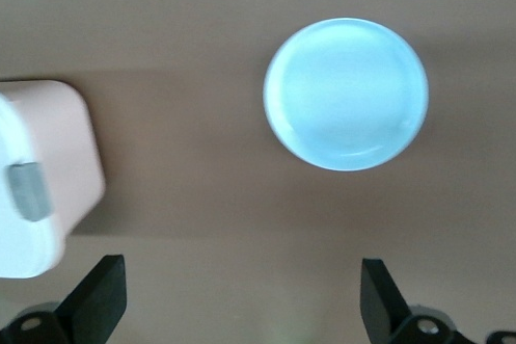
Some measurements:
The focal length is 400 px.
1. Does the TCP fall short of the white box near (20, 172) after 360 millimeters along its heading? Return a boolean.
false
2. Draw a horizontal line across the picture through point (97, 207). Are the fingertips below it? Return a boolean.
true
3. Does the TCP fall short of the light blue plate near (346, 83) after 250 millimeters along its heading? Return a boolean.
true
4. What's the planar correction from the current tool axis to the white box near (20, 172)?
left: 253 millimeters and down: 23 millimeters
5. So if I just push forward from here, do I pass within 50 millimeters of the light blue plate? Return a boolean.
false
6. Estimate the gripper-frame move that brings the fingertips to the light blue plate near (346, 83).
right: 99 millimeters, up: 67 millimeters and forward: 319 millimeters
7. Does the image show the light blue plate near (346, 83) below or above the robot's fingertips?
above
